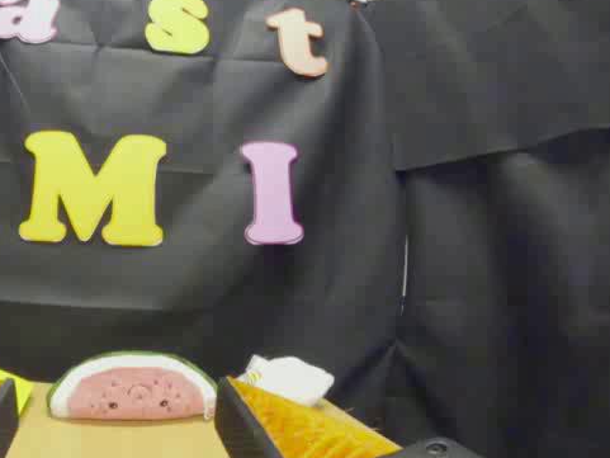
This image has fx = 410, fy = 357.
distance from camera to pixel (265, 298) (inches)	41.5
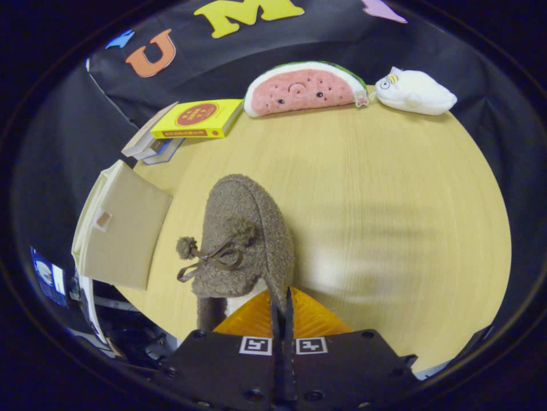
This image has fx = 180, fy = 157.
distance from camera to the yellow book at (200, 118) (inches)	17.4
